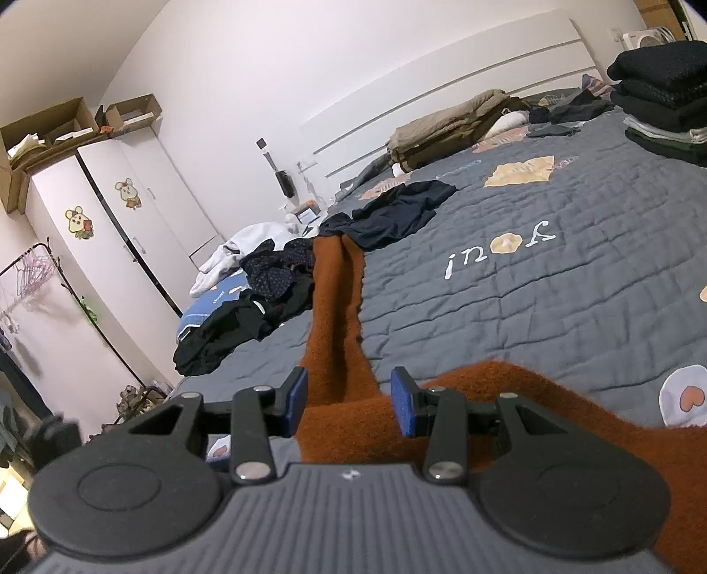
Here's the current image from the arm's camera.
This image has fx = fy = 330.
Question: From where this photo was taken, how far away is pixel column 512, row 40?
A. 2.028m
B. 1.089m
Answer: B

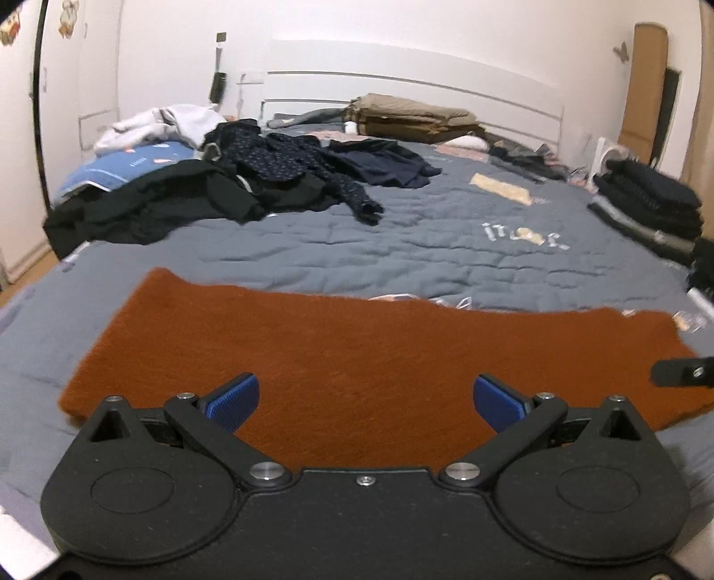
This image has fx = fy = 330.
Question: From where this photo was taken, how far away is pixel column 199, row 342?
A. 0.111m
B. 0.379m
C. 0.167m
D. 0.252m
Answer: D

